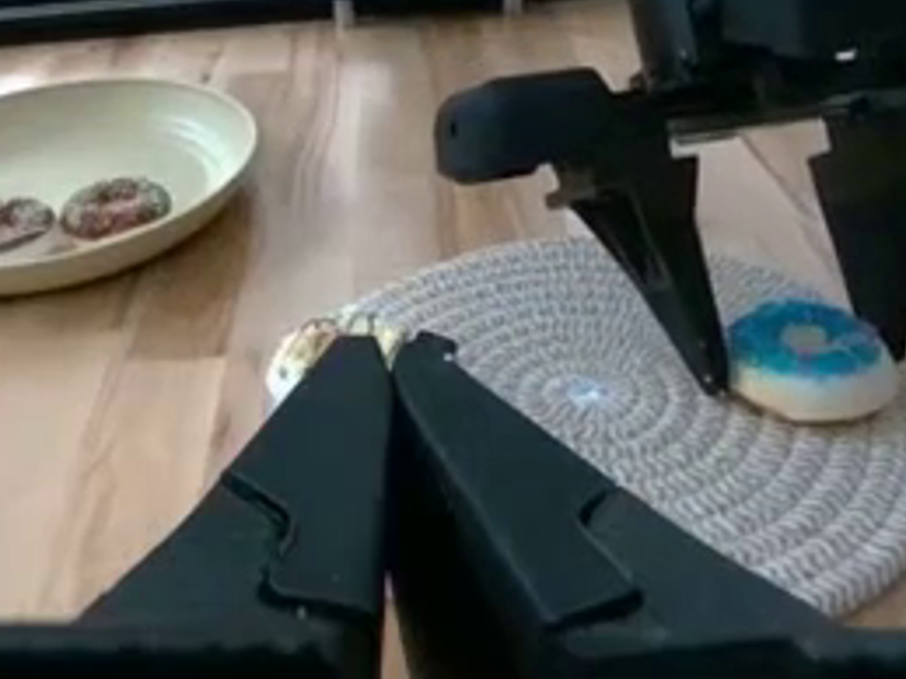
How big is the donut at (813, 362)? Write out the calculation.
True size ≈ 4.7 cm
Edge pixels: (732, 362), (893, 362)
Size in the image = 893 − 732 = 161 px
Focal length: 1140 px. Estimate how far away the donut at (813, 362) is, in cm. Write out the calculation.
Depth = focal length × true size / size in the image = 1140 × 4.7 / 161 = 33.3 cm
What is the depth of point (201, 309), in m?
0.456
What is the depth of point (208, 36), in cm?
76.0
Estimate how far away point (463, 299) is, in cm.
43.2
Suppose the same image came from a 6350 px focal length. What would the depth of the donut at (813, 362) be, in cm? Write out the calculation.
Depth = focal length × true size / size in the image = 6350 × 4.7 / 161 = 185.4 cm
